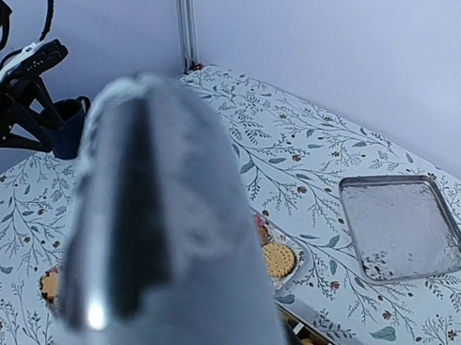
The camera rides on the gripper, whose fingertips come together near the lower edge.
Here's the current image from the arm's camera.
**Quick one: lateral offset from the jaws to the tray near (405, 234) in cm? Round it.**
28 cm right

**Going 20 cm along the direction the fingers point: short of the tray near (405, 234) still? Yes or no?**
yes

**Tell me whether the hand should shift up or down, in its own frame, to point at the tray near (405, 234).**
down

